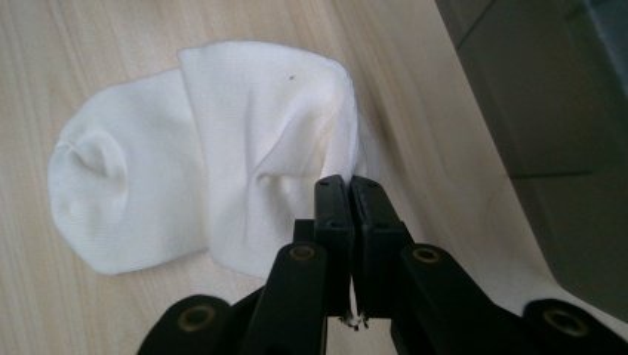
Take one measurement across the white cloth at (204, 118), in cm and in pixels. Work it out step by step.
Real size ≈ 8.1 cm
Edge pixels: (202, 248), (206, 47)
Size in pixels = √((206 − 202)² + (248 − 47)²) = 201 px
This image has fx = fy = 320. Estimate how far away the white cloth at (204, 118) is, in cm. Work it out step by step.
Depth = focal length × real size / size in pixels = 320 × 8.1 / 201 = 12.9 cm
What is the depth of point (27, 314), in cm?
14.7
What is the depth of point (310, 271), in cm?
6.3
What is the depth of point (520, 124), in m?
0.111
